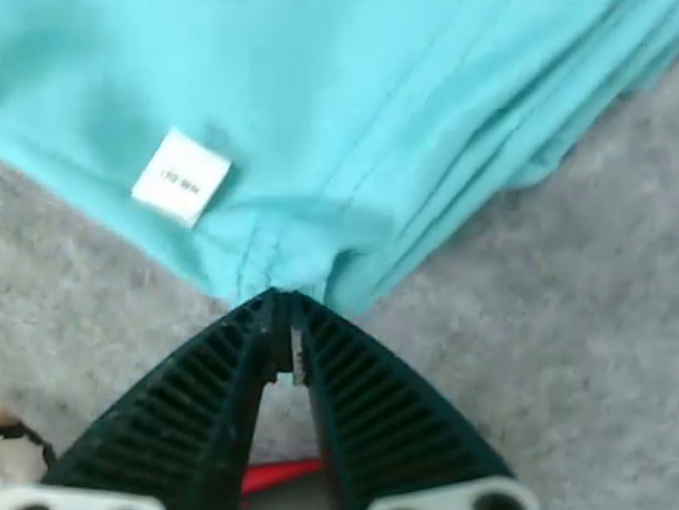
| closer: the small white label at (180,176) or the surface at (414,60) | the surface at (414,60) |
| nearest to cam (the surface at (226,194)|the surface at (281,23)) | the surface at (281,23) |
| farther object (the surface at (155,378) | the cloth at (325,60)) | the cloth at (325,60) |
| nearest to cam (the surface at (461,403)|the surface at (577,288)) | the surface at (577,288) |
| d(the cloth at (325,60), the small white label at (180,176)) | 4.8 centimetres |
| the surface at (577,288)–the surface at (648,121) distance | 4.8 centimetres |
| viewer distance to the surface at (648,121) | 13.3 centimetres |
